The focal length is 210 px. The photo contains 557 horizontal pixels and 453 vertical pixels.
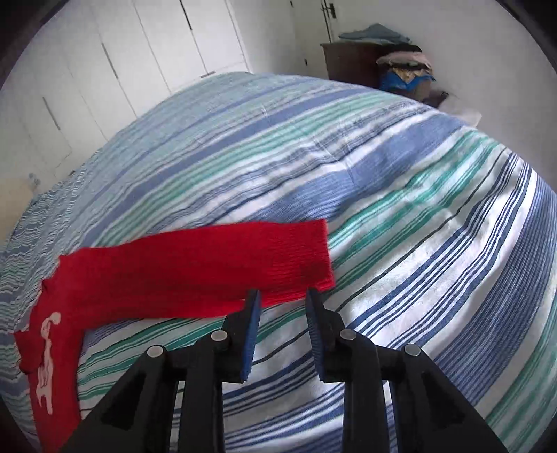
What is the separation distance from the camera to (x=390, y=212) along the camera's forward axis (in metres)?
0.165

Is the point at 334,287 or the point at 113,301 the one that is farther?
the point at 113,301

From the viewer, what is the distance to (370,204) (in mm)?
176

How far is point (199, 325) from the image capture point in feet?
0.474

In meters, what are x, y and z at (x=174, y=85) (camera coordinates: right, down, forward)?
(-0.973, -1.403, 1.408)

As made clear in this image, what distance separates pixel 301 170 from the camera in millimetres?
230

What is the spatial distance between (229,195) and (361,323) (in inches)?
7.26

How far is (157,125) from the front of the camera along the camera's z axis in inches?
22.37

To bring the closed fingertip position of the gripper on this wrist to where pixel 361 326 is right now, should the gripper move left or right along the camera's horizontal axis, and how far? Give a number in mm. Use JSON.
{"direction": "right", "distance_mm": 48}

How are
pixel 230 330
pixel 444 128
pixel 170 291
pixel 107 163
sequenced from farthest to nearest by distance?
1. pixel 107 163
2. pixel 444 128
3. pixel 170 291
4. pixel 230 330

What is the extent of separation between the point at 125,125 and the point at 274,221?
2180mm

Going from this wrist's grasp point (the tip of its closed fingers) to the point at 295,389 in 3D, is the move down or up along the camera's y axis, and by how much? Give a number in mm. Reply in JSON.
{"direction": "down", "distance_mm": 51}

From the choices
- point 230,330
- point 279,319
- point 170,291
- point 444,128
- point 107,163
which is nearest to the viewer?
point 230,330

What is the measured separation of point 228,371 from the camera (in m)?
0.064

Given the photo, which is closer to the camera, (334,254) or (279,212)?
(334,254)

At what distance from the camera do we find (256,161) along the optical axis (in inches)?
10.17

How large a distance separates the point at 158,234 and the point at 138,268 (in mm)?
46

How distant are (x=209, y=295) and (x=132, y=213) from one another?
0.218 meters

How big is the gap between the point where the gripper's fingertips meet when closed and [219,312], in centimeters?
5.3

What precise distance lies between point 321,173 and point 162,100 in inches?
81.63

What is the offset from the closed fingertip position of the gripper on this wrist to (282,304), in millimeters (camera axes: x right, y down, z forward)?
(0, 8, 12)

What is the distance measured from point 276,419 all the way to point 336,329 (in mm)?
73

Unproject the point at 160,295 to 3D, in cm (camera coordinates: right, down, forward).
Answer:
(-10.9, 5.1, 16.8)

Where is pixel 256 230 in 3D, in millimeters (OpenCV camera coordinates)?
(-22, -8, 191)

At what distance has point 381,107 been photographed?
275 mm

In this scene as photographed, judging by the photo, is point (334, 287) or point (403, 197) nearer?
point (334, 287)

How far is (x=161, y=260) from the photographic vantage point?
192 millimetres
